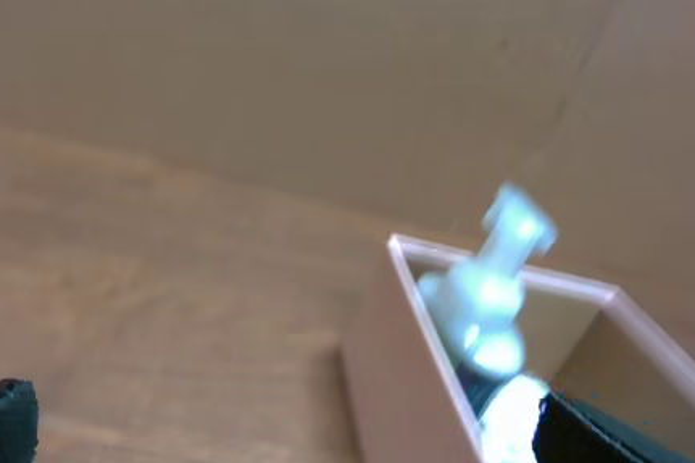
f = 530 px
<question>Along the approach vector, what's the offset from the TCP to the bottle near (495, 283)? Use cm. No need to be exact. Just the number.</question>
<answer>17</answer>
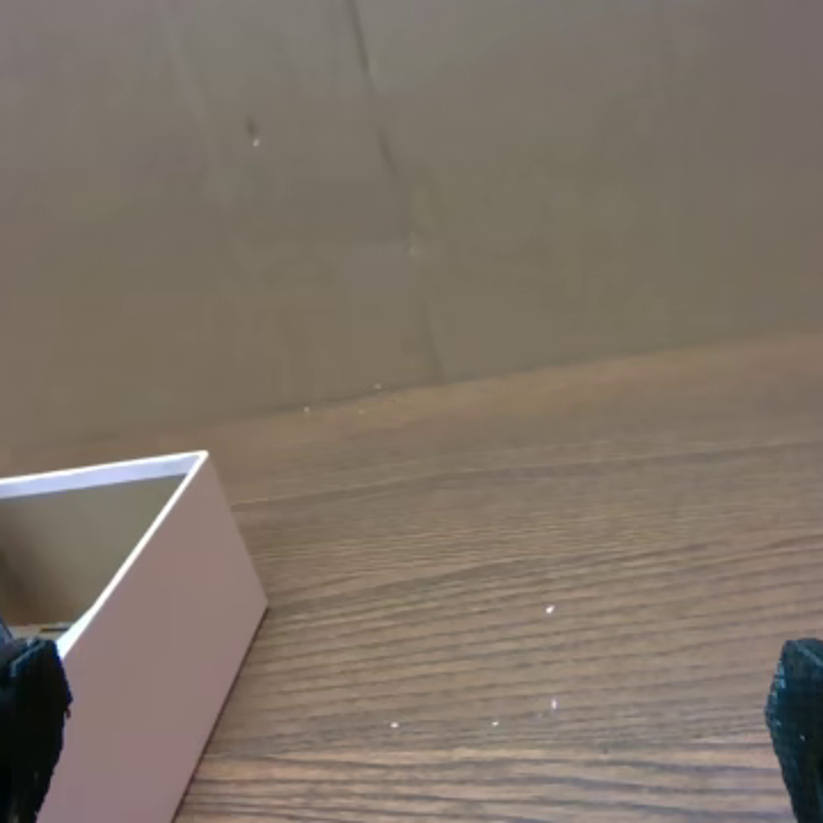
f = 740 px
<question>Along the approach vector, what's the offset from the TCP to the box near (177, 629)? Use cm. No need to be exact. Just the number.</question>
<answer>18</answer>
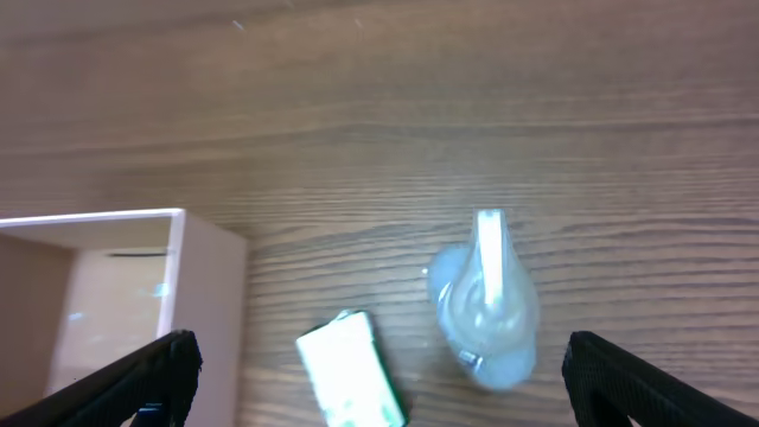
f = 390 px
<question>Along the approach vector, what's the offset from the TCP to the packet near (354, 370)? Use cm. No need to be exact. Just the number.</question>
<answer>13</answer>
